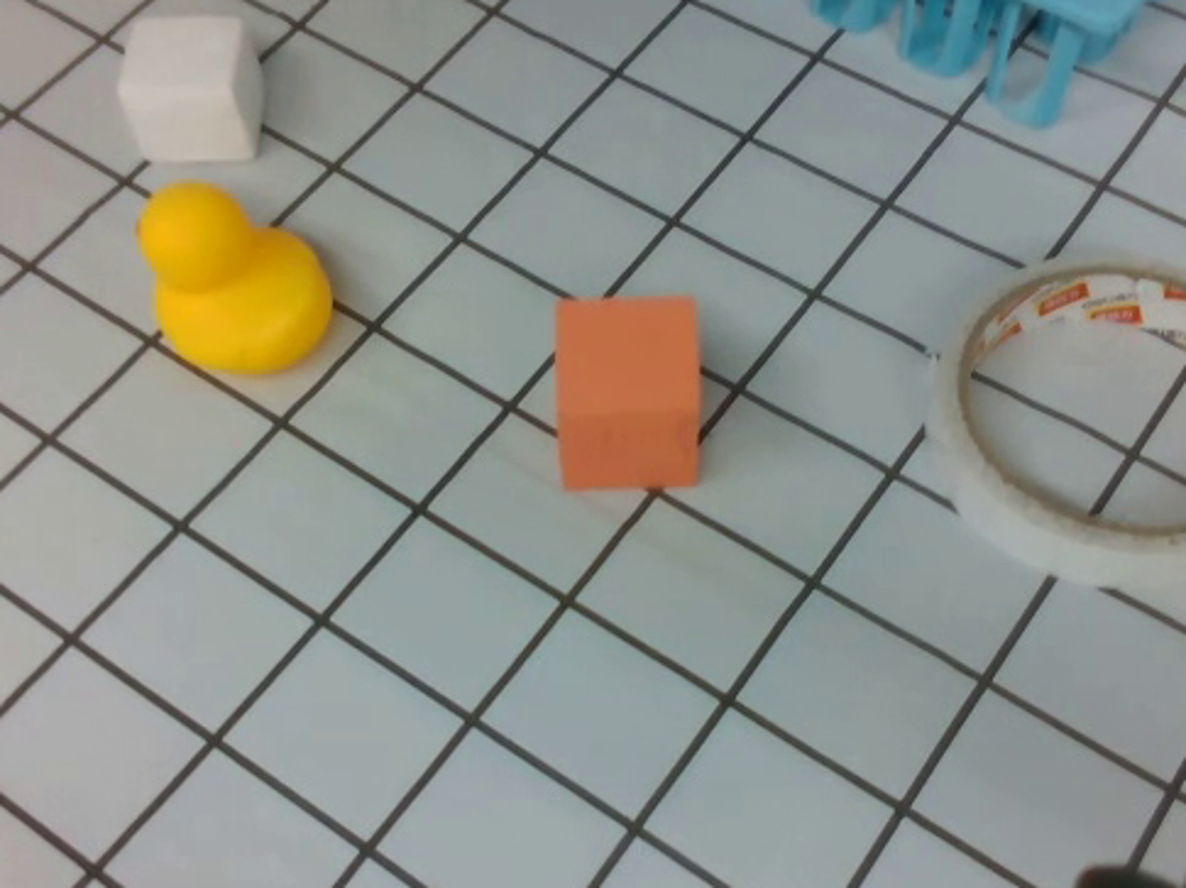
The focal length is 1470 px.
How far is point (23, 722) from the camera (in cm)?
36.7
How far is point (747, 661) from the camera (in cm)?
36.9
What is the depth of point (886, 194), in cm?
44.3
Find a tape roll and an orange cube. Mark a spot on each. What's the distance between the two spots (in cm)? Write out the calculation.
Tape roll: pixel (1116, 399), depth ≈ 40.5 cm
Orange cube: pixel (632, 395), depth ≈ 36.6 cm
Offset across the image ≈ 13.3 cm
Depth offset = 40.5 − 36.6 = 3.9 cm
Distance = √(offset across the image² + depth offset²) = √(13.3² + 3.9²) = 13.9 cm
